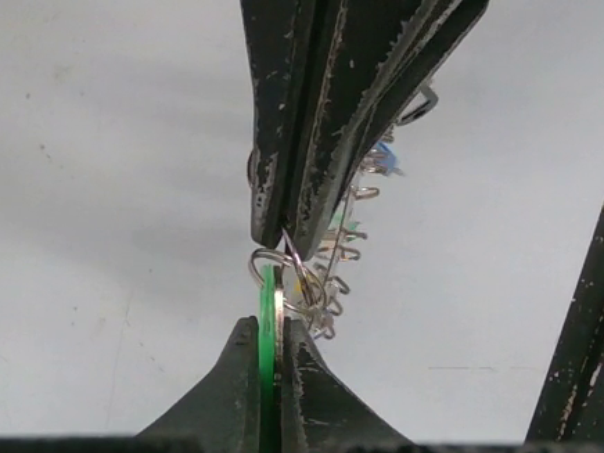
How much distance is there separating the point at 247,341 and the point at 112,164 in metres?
0.395

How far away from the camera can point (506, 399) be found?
0.401 m

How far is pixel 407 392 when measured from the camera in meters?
0.417

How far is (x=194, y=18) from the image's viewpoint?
18.38 inches

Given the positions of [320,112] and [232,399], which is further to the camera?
[320,112]

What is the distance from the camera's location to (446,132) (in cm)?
41.7

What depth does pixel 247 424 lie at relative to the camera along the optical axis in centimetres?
8.1

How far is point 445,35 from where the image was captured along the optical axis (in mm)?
144

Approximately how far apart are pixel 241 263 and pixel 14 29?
0.289 meters

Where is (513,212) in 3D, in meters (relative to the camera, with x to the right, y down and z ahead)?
(0.141, -0.009, 0.405)

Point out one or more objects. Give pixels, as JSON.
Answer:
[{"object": "flat green key tag", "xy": [266, 294]}]

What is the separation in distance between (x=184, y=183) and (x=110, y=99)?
9.7 centimetres

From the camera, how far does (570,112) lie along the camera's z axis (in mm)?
399

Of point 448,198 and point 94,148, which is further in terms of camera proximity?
point 94,148

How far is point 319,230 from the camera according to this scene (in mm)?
137

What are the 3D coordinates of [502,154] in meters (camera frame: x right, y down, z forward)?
(0.134, -0.048, 0.408)

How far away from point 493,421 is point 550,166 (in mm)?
175

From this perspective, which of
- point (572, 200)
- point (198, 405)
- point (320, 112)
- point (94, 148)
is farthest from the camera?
point (94, 148)
